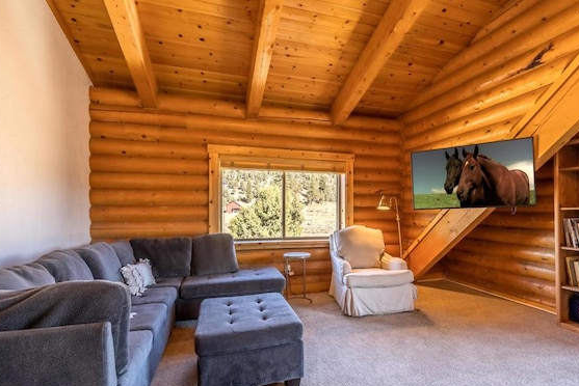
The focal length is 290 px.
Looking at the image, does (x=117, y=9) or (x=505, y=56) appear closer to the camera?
(x=117, y=9)

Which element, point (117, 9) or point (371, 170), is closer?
point (117, 9)

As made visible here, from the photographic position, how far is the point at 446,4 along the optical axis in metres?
3.12

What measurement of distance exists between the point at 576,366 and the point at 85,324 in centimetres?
326

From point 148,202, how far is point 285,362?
9.34 ft

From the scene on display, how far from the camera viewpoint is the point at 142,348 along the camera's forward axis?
1.77 m

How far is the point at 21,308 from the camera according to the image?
123 cm

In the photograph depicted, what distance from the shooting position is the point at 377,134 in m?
4.73

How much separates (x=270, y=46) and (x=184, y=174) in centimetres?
204

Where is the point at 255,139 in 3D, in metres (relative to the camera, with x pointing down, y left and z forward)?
(-0.78, 0.50, 4.21)

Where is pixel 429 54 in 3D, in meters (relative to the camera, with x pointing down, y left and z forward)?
(-1.82, -1.84, 3.73)

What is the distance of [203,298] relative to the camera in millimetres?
3065

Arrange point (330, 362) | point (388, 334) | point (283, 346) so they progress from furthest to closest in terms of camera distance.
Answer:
point (388, 334) → point (330, 362) → point (283, 346)

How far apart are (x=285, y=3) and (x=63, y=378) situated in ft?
11.1

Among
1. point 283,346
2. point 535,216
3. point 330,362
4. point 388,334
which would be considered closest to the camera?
point 283,346

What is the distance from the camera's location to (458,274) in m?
4.54

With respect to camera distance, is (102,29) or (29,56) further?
(102,29)

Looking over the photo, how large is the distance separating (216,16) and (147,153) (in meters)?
1.93

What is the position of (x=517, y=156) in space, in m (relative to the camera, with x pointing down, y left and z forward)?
(-0.36, -2.21, 2.77)

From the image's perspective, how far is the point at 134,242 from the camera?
137 inches

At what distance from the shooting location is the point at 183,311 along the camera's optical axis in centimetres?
307

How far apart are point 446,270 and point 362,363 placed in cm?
318

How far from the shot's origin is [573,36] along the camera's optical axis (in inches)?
99.7
